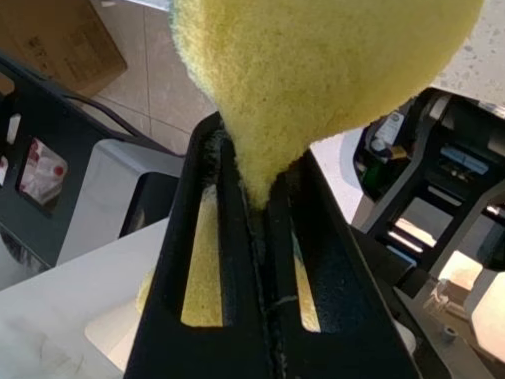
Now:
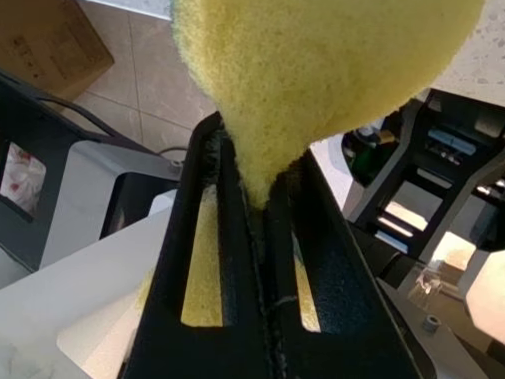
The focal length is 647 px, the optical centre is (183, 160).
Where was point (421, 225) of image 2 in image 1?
[431, 242]
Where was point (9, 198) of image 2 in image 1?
[29, 194]
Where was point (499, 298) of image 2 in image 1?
out of view
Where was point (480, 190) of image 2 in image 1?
[490, 210]
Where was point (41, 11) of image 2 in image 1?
[57, 14]
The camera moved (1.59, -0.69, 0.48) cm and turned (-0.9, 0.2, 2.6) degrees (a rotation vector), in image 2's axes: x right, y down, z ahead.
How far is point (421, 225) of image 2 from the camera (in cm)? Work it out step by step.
In image 1: (431, 242)
Lens distortion: small
Corrected for the turn = (431, 242) rotated by (0.9, -0.2, -2.6) degrees = (431, 220)
Shift in x = 431 - 421 = 10 px
Pixels from centre = 431 - 183 = 248 px
Depth = (focal length * move right - pixels from centre * move ahead) / shift = (647 * 1.59 - 248 * 0.48) / 10 = (1028.73 - 119.04) / 10 = 909.69 / 10 = 91.0 cm
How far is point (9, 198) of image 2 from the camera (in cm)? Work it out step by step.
In image 1: (29, 194)
Lens distortion: small
Corrected for the turn = (29, 194) rotated by (0.9, -0.2, -2.6) degrees = (28, 191)
Shift in x = 28 - 9 = 19 px
Pixels from centre = 28 - 183 = -155 px
Depth = (focal length * move right - pixels from centre * move ahead) / shift = (647 * 1.59 - (-155) * 0.48) / 19 = (1028.73 - (-74.4)) / 19 = 1103.13 / 19 = 58.1 cm
